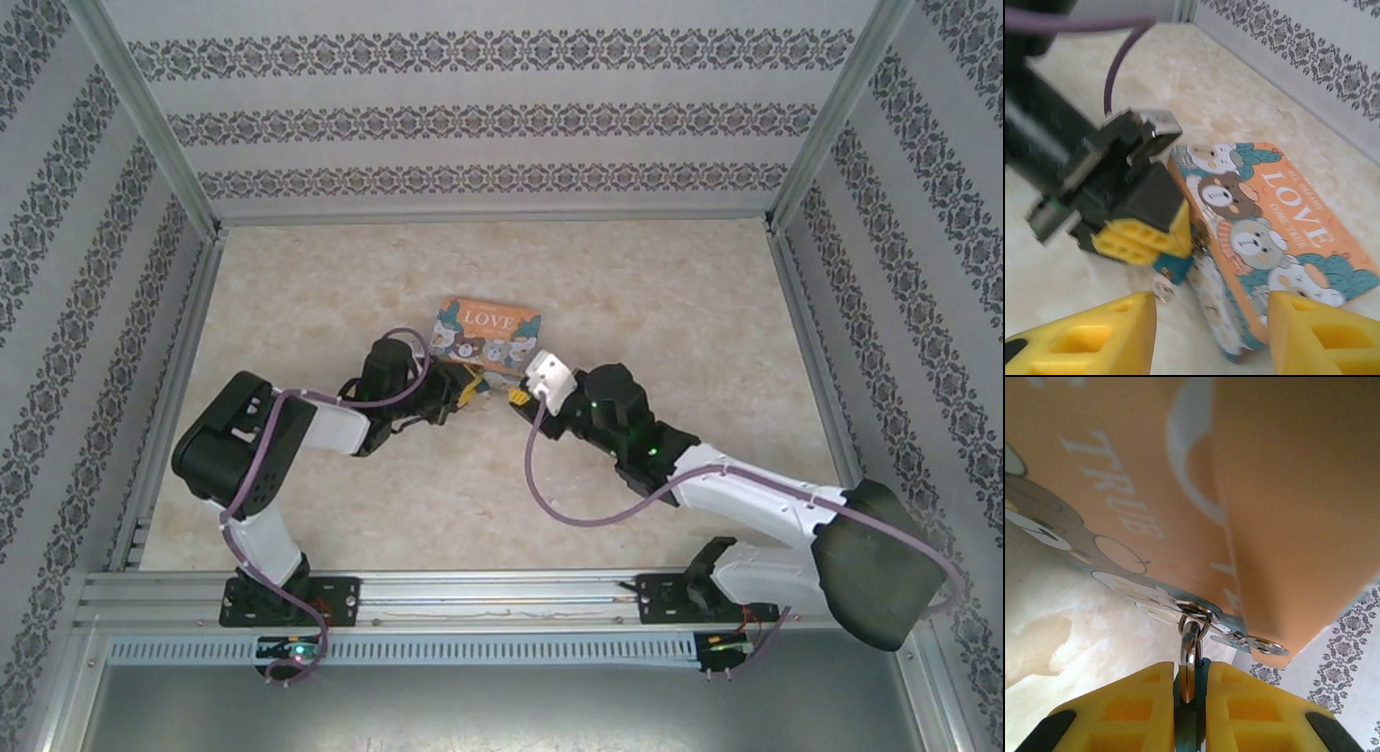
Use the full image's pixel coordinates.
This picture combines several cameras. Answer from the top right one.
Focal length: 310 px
Q1. Is pixel (x=1344, y=192) at a shallower depth than the padlock at pixel (x=1173, y=266)?
A1. no

Q2. From where this photo was taken, how far away is pixel (x=1200, y=172)? Use millimeters. Leave out the unit.
A2. 272

Q3. Estimate the distance between the camera and pixel (x=1130, y=252). Use millimeters. Leave out the unit.
A3. 217

Q4. Tell me the distance from the viewpoint to pixel (x=1202, y=111). Use millimeters. Leave out the unit.
A4. 478

Q5. From where this photo was taken, how far away is pixel (x=1304, y=15)? Use millimeters. Leave out the unit.
A5. 555

Q6. Depth estimate for pixel (x=1287, y=341), please. Use millimeters. Leave out the unit.
A6. 72

Q7. How far does the camera sit from pixel (x=1288, y=151)? Use millimeters. Leave out the unit.
A7. 456

Q8. What distance separates the padlock at pixel (x=1173, y=266) from pixel (x=1288, y=151)? Use millimeters. Leave out the unit.
A8. 307

